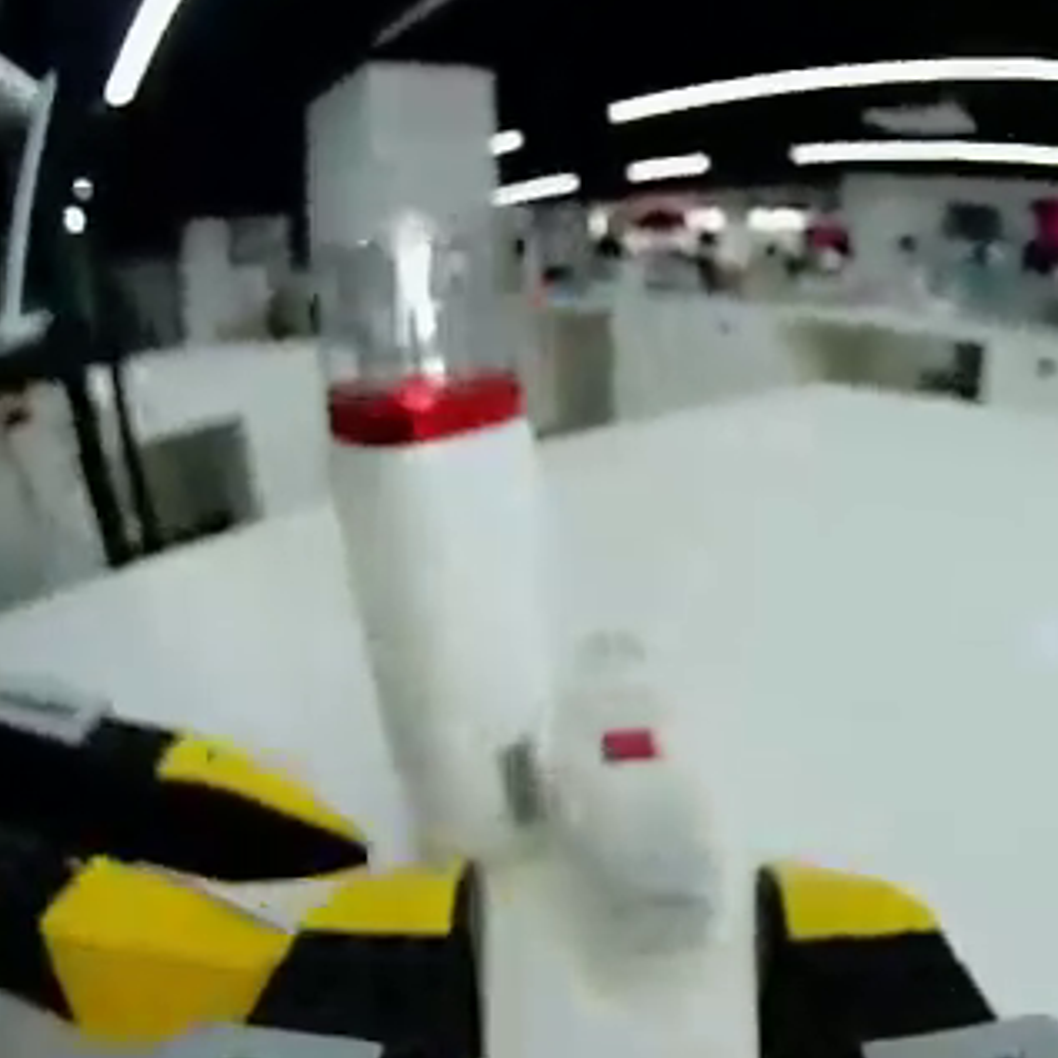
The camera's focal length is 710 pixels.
camera-to-tall bottle distance	0.14 m.
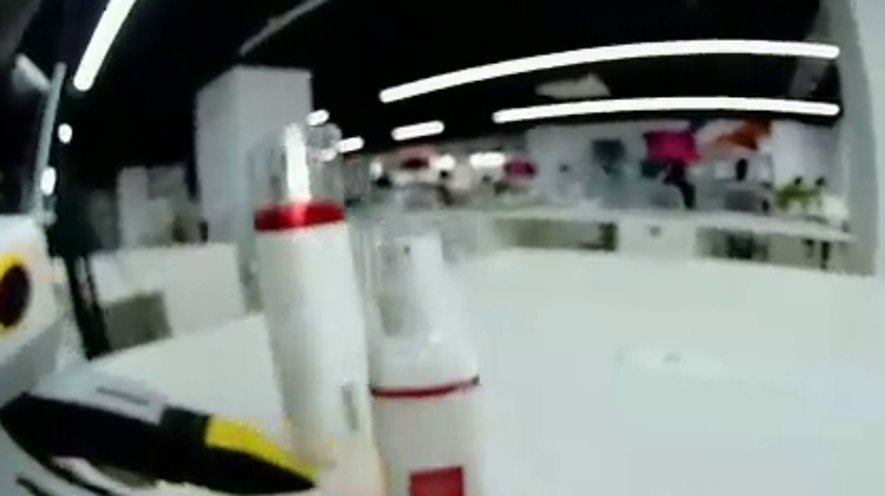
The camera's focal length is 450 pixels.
camera-to-white bottle at (306, 268) distance	0.19 m.
